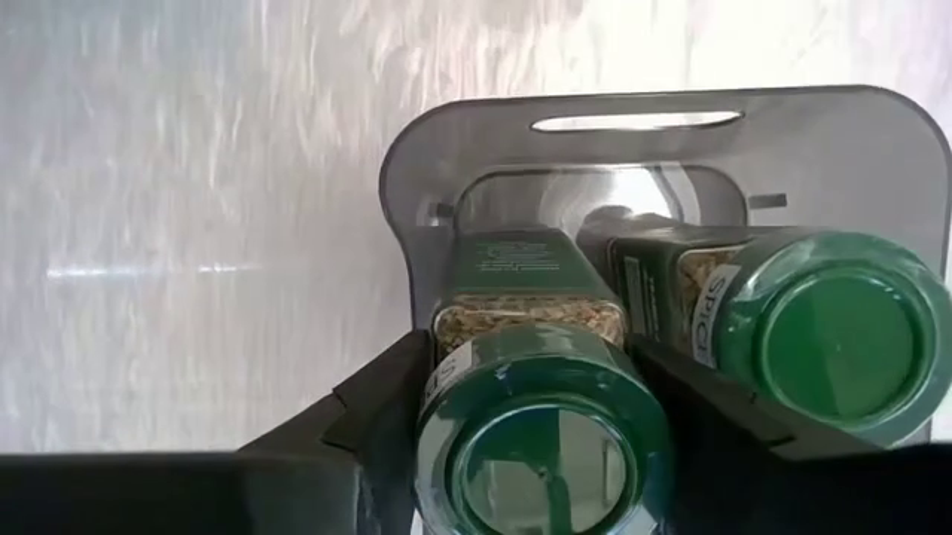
The distance between the lens and the green-lidded spice jar near (539, 431) is 75 mm.
The off-center distance of the green lid near (512, 341) from the gripper centerline is 5 mm to the left.
In the wrist camera image, the vertical offset of the green lid near (512, 341) from the gripper's pointing line is 15 mm up.
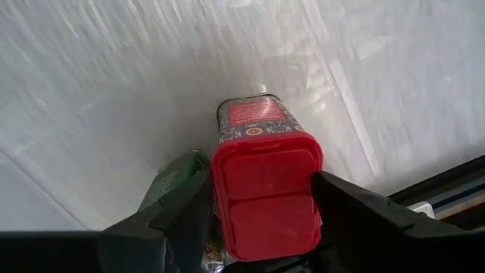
The distance between the lens and the red-lidded tin near (265, 189) is 103 mm.
The off-center distance of the red-lidded tin near (265, 189) from the gripper centerline is 1 mm to the left.
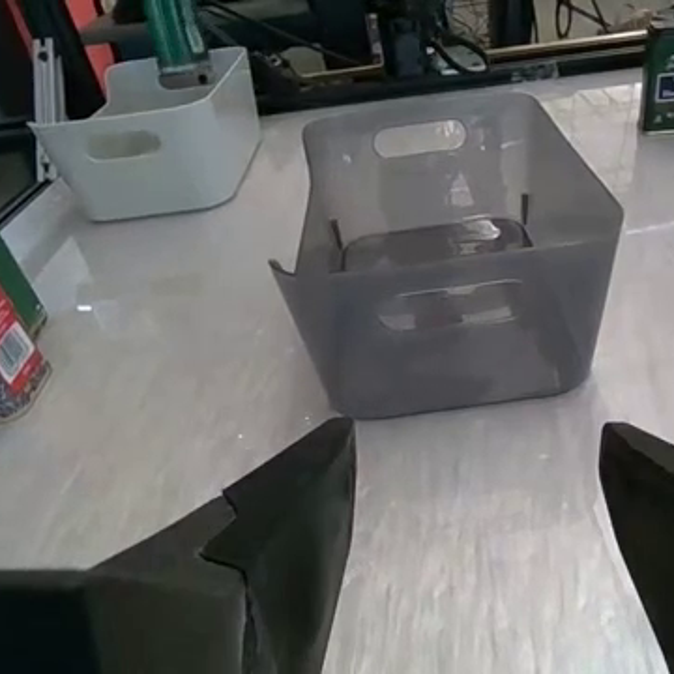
The distance between the lens and the grey bin near (446, 264) is 226 mm.
